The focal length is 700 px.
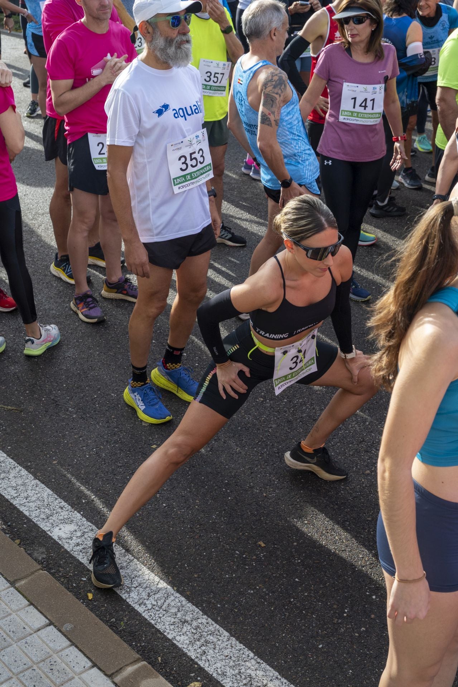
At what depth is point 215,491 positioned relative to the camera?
3.52 m

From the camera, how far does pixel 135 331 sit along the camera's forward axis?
392 centimetres

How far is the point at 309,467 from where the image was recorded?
11.8ft

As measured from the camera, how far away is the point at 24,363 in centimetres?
449

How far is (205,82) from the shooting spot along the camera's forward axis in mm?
5348

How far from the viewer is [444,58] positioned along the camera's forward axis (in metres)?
4.73

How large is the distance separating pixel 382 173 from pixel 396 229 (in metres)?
0.56

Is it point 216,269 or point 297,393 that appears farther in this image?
point 216,269

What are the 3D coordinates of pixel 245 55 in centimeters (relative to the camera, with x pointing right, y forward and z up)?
(11, 470, 194)

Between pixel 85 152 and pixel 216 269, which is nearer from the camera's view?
pixel 85 152

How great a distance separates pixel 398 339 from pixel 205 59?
406cm

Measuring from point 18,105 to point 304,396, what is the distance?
274 inches

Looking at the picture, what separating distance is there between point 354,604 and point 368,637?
167mm

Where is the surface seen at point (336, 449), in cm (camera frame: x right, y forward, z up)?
(59, 383, -58)

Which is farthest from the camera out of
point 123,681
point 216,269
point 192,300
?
point 216,269

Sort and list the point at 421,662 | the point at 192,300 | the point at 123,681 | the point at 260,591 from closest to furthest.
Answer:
the point at 421,662 < the point at 123,681 < the point at 260,591 < the point at 192,300

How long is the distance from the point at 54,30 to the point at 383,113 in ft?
8.47

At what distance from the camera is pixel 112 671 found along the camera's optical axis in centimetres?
250

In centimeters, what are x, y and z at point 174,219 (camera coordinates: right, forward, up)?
(-29, 372, 66)

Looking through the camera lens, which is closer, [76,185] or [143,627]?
[143,627]

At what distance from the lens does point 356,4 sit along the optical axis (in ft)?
14.4

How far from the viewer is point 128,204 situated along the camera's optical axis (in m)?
3.57

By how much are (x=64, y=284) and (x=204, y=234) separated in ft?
6.21
